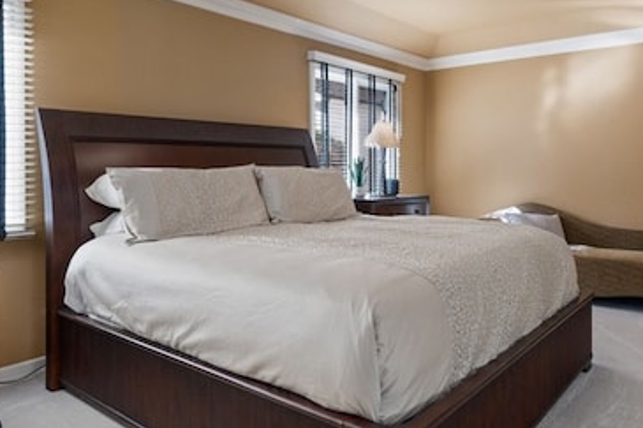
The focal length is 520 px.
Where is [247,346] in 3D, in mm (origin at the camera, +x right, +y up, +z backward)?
(-246, -450, -1887)

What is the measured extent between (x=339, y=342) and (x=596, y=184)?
430 cm

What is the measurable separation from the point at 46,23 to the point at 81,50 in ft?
0.74

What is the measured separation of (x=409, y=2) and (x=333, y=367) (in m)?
3.61

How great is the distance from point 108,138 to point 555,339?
2.73m

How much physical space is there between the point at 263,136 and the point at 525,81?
298 centimetres

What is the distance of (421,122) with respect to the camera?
6119mm

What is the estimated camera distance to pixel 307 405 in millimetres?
1708

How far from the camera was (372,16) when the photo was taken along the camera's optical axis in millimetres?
4649

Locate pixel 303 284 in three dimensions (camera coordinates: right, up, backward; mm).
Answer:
(-51, -228, -1770)

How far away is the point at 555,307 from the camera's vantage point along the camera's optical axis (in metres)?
2.61

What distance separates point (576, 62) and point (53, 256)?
15.6 feet

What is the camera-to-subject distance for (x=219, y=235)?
111 inches

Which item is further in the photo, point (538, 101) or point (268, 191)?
point (538, 101)

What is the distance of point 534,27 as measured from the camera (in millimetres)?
4750

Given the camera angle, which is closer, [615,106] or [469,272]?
[469,272]

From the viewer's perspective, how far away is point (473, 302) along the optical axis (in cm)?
188

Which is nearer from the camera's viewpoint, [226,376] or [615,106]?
[226,376]

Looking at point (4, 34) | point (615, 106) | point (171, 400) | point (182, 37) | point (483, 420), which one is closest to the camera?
point (483, 420)

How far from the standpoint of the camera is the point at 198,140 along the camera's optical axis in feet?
12.1

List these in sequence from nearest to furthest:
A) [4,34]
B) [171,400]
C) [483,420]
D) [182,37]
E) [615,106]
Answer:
[483,420]
[171,400]
[4,34]
[182,37]
[615,106]

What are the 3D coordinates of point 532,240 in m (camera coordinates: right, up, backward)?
(1.08, -0.13, -2.59)

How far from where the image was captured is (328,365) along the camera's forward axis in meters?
1.63
